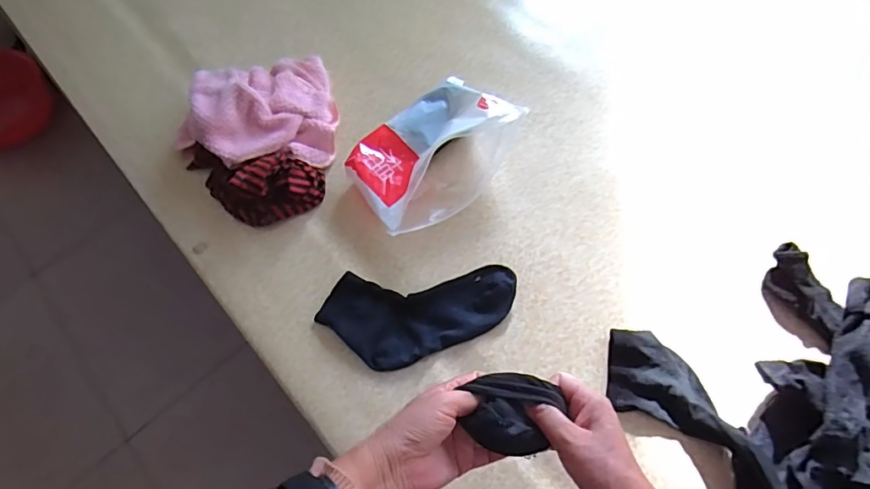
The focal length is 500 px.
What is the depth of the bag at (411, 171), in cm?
68.9
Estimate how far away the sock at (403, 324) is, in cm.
61.6
